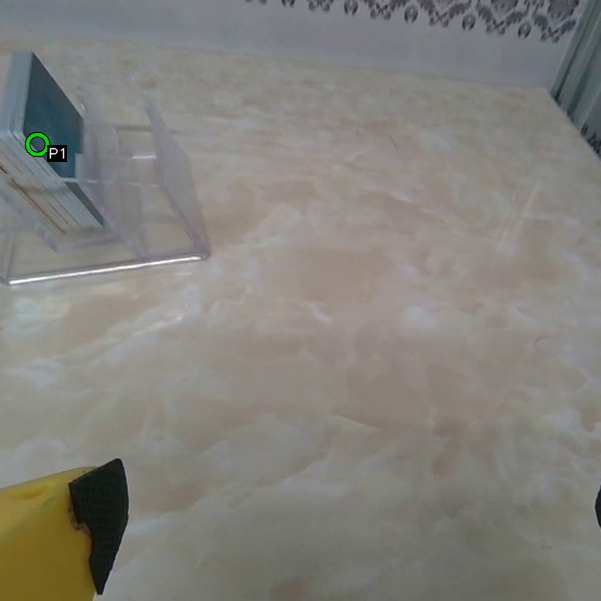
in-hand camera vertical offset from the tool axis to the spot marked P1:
1.7 inches up.
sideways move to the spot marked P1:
5.3 inches to the left.
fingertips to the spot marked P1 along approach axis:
5.8 inches.
